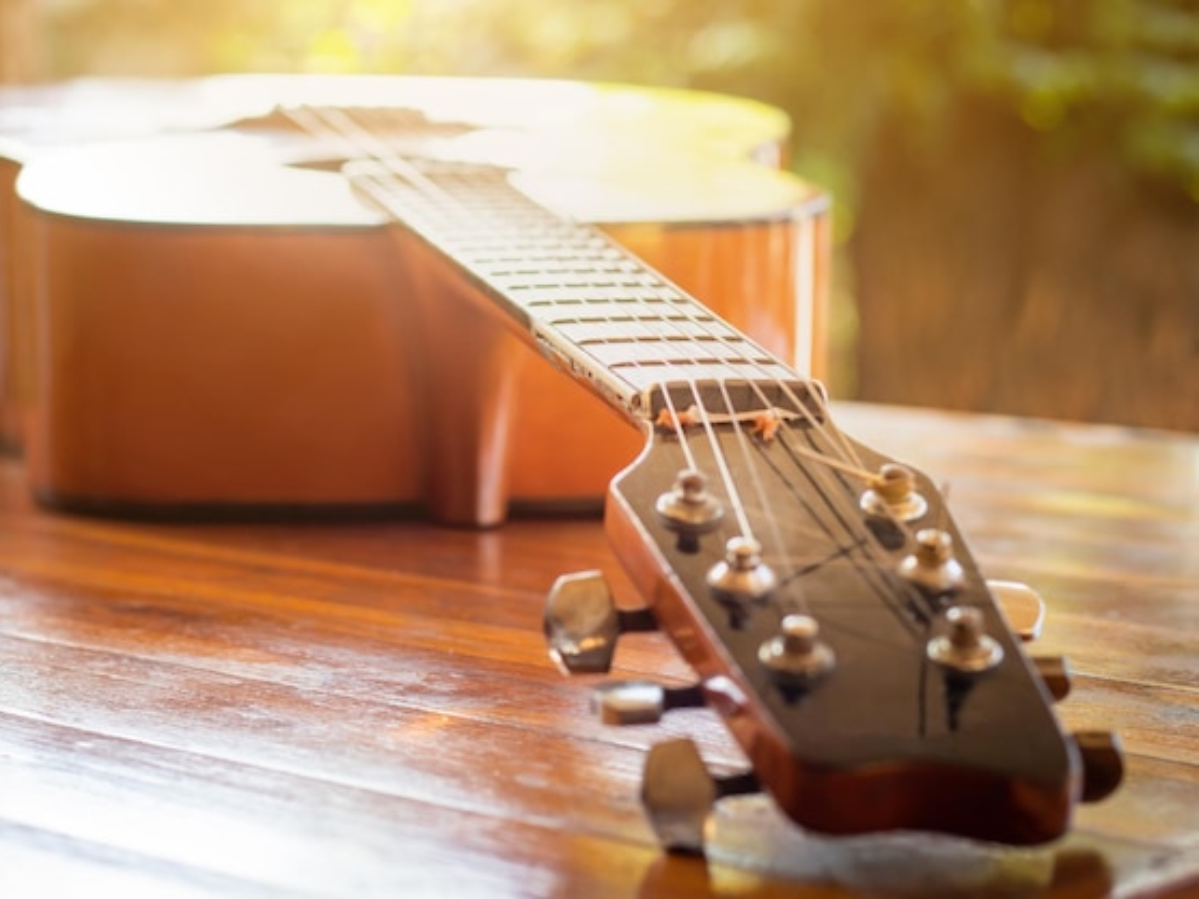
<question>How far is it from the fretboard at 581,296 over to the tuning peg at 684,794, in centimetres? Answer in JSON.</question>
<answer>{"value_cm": 24}</answer>
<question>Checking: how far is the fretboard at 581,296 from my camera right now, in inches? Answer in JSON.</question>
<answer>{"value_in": 36}</answer>
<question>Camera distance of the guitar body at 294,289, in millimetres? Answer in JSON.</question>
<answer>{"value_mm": 1085}</answer>
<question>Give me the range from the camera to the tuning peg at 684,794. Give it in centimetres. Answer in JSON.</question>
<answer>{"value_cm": 71}</answer>
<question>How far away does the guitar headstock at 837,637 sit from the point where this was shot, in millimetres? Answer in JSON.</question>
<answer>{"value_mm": 695}</answer>
